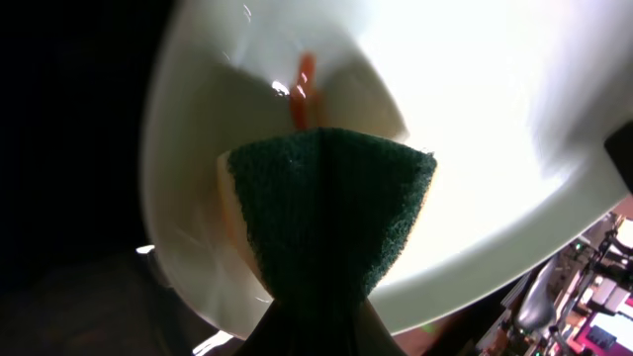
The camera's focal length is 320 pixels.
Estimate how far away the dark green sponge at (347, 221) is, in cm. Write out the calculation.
True size ≈ 3.7 cm
Edges: (321, 129), (367, 292)
Size in the image = sqrt((367 - 321)^2 + (292 - 129)^2) = 169 px
Distance from the camera = focal length * true size / size in the image = 320 * 3.7 / 169 = 7.0 cm
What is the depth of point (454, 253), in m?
0.17
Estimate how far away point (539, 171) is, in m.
0.15
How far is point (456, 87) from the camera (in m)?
0.11
